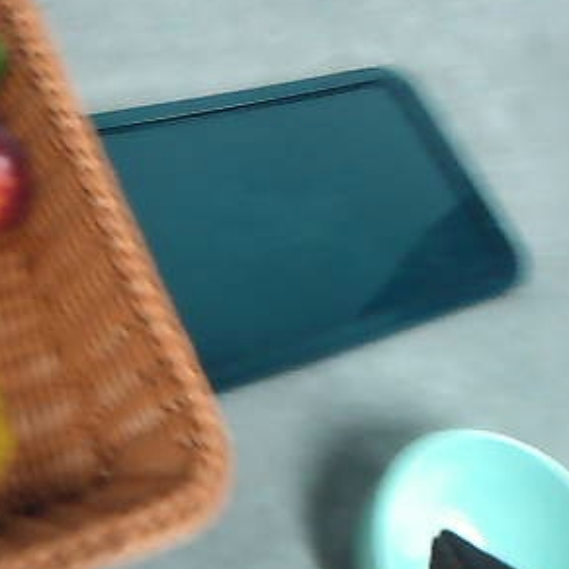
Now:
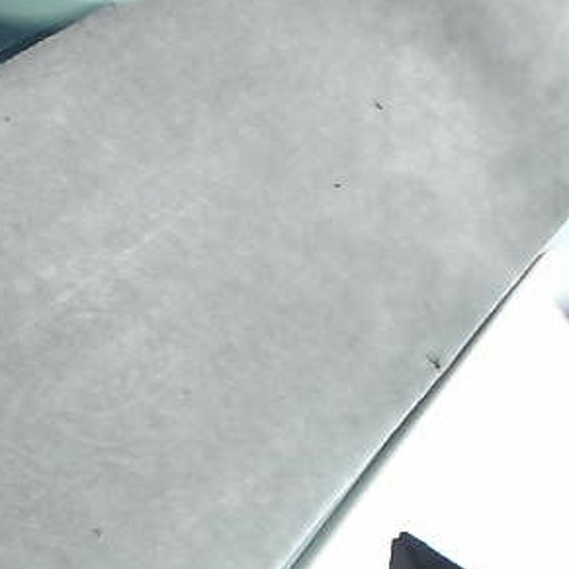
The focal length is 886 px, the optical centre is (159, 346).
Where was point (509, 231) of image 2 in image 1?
out of view
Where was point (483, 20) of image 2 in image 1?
out of view
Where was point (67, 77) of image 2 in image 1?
[463, 353]
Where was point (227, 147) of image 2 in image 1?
out of view
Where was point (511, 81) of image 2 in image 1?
out of view
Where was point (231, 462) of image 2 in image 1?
out of view
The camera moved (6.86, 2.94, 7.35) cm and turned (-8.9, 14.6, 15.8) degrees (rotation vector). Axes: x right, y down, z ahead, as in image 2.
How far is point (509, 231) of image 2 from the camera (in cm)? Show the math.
In image 1: out of view, so can't triangulate
Depth ≈ 52.0 cm
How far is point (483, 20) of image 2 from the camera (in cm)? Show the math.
In image 1: out of view, so can't triangulate
Depth ≈ 59.7 cm
